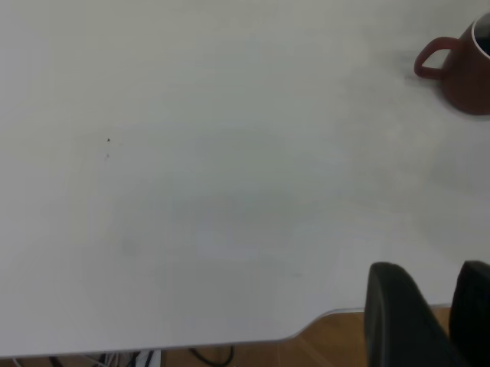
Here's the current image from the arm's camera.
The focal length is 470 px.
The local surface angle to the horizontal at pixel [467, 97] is 90 degrees.
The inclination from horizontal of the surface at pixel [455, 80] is 88 degrees.
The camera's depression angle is 64 degrees.
